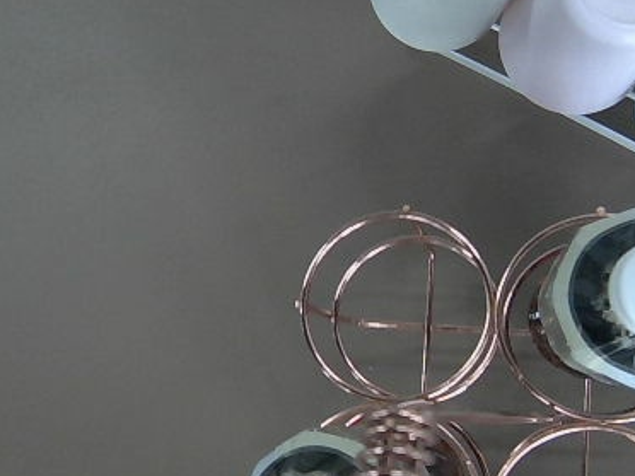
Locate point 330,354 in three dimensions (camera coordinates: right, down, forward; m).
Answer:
(0.008, 0.072, 0.490)

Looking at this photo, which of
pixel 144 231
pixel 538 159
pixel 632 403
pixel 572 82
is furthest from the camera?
pixel 144 231

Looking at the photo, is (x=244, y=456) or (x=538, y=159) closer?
(x=538, y=159)

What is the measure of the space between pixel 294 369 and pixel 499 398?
0.126 meters

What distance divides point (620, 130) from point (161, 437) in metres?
0.340

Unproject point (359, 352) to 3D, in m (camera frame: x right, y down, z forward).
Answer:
(0.026, 0.070, 0.485)

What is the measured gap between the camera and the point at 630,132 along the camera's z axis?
45.0cm

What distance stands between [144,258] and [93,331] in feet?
0.205

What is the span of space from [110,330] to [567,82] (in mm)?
342

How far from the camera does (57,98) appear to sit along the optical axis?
1.872 feet

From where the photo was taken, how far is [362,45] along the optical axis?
0.507 meters

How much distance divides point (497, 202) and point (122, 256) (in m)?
0.252

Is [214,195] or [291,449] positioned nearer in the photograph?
[291,449]

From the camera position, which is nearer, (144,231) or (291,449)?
(291,449)

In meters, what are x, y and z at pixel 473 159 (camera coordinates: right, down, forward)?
(0.093, -0.047, 0.477)

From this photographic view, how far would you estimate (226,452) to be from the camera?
19.78 inches

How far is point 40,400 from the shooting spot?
1.793 ft

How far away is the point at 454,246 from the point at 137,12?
276mm

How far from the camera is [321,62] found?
1.685ft

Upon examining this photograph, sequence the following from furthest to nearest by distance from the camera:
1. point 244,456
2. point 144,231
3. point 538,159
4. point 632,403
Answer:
point 144,231 > point 244,456 > point 538,159 > point 632,403

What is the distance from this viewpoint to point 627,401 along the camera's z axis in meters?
0.434

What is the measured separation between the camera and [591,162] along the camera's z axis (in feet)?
1.497

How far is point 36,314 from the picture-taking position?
0.555m
